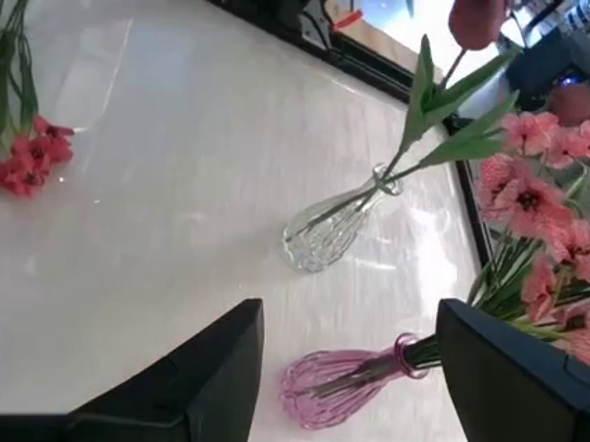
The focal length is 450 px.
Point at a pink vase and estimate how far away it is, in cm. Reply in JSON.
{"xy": [331, 381], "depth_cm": 39.3}
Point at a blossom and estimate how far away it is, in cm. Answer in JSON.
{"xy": [529, 126], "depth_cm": 31.9}
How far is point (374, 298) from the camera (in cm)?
55.8
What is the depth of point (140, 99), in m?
0.499
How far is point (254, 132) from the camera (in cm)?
57.3
